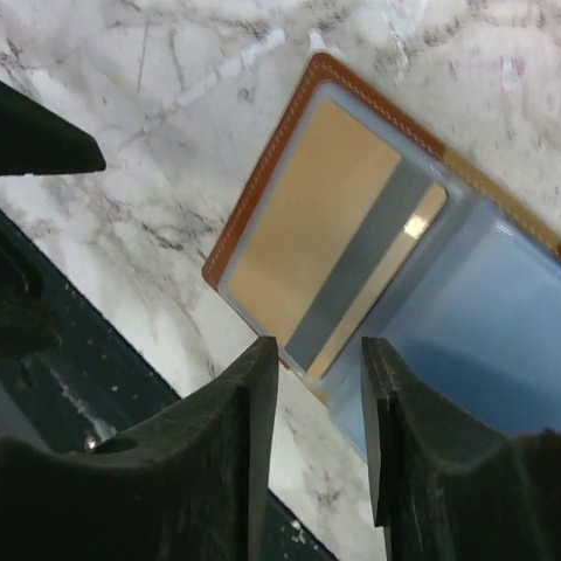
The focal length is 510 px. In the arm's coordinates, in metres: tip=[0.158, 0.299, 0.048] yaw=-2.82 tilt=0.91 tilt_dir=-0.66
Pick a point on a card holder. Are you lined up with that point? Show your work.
Card holder: at (379, 244)
Spot straight below the gripper: (369, 327)
Offset right in the image ≈ 0.004 m
Offset up in the image ≈ 0.028 m
Image right, in the arm's axes = (cos(yaw), sin(yaw)) = (cos(-2.82), sin(-2.82)) = (-0.949, -0.316)
Image up, in the arm's axes = (-sin(yaw), cos(yaw)) = (0.316, -0.949)
Move = offset right * image right + offset up * image up = 0.004 * (-0.949, -0.316) + 0.028 * (0.316, -0.949) = (0.005, -0.028) m
Target = tip + move = (0.158, 0.299) + (0.005, -0.028) = (0.163, 0.271) m
Distance to move = sqrt(0.005^2 + (-0.028)^2) = 0.028 m
Lined up (within 0.02 m)? 0.028 >= 0.02, so no
